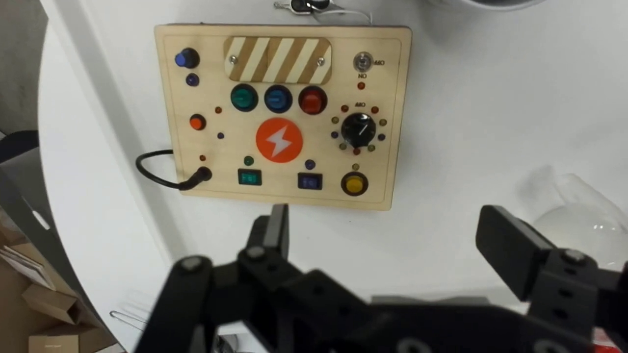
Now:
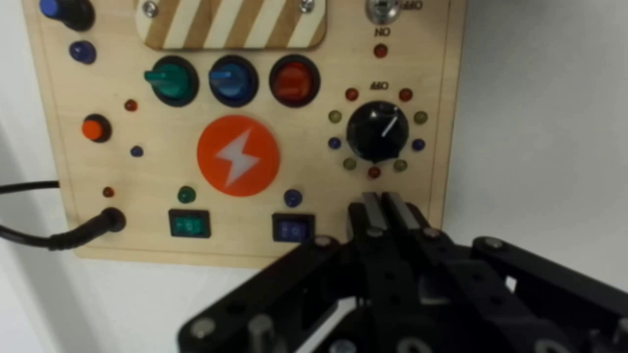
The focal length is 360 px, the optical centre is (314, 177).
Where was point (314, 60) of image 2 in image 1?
[324, 89]
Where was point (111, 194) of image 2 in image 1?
[204, 159]
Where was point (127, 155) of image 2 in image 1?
[215, 137]
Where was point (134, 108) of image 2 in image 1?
[220, 111]
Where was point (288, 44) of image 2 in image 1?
[310, 81]
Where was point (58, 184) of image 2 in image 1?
[172, 152]
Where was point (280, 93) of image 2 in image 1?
[305, 107]
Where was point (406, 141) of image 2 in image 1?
[374, 135]
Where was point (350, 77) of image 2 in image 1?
[344, 99]
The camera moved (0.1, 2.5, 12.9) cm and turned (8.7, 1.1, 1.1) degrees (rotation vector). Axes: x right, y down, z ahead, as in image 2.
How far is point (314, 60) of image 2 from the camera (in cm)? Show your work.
Same point in image 1: (324, 89)
Lens distortion: small
Without the rotation = (324, 89) rotated by (-8.7, -1.1, -1.1) degrees = (316, 145)
Shift in y = 145 - 60 = 85 px
Pixels from centre = 145 - 177 = -32 px
Depth = (focal length * move down - pixels from centre * move ahead) / shift = (360 * 2.5 - (-32) * 12.9) / 85 = (900 - (-412.8)) / 85 = 1312.8 / 85 = 15.4 cm
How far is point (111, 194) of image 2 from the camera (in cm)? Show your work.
Same point in image 1: (204, 159)
Lens distortion: small
Without the rotation = (204, 159) rotated by (-8.7, -1.1, -1.1) degrees = (196, 216)
Shift in x = 196 - 111 = 85 px
Pixels from centre = 196 - 314 = -118 px
Depth = (focal length * move right - pixels from centre * move ahead) / shift = (360 * 0.1 - (-118) * 12.9) / 85 = (36 - (-1522.2)) / 85 = 1558.2 / 85 = 18.3 cm
